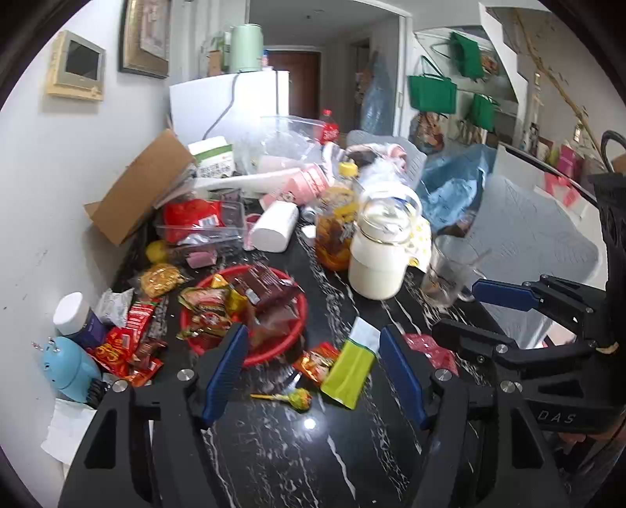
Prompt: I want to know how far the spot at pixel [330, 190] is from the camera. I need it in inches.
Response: 15.7in.

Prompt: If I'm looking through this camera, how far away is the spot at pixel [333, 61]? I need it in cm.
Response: 248.8cm.

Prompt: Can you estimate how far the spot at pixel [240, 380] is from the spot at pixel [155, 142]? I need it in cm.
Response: 42.4cm.

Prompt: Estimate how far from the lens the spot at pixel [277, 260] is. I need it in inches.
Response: 19.5in.

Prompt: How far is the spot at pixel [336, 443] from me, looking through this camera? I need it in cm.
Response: 22.5cm.

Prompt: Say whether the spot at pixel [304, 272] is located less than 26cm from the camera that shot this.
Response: Nope.

